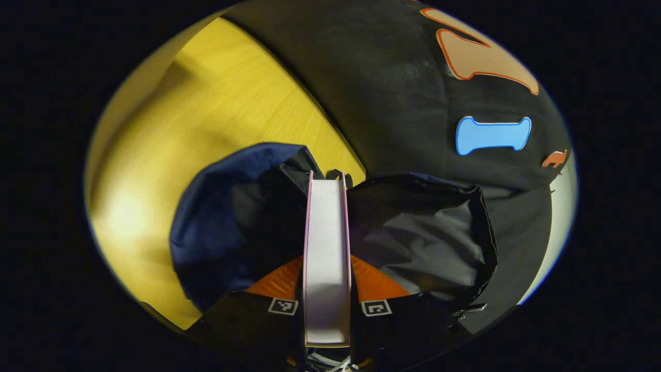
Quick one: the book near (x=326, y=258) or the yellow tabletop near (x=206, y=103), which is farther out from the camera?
the yellow tabletop
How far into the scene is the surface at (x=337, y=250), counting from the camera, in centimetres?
roughly 11.0 centimeters
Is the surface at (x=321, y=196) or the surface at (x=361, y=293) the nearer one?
the surface at (x=361, y=293)
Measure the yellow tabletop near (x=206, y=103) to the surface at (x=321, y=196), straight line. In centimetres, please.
roughly 25.0 centimeters
